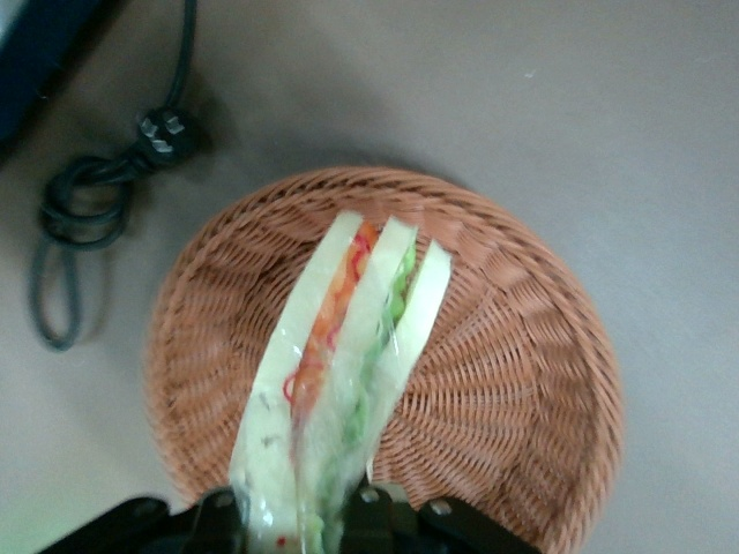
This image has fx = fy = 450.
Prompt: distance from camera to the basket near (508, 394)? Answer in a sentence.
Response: Seen from the camera, the basket near (508, 394) lies at a depth of 29 cm.

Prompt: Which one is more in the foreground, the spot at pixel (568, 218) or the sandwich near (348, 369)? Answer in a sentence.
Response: Between the spot at pixel (568, 218) and the sandwich near (348, 369), the one more in the foreground is the sandwich near (348, 369).

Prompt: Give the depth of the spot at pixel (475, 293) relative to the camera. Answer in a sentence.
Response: From the lens, the spot at pixel (475, 293) is about 29 cm away.

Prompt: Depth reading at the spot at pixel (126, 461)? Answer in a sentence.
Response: In camera coordinates, the spot at pixel (126, 461) has a depth of 37 cm.

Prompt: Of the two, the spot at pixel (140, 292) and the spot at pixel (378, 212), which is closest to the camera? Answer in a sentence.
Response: Of the spot at pixel (140, 292) and the spot at pixel (378, 212), the shallower in depth is the spot at pixel (378, 212).

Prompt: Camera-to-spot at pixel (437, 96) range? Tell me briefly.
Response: The spot at pixel (437, 96) sits 28 cm from the camera.

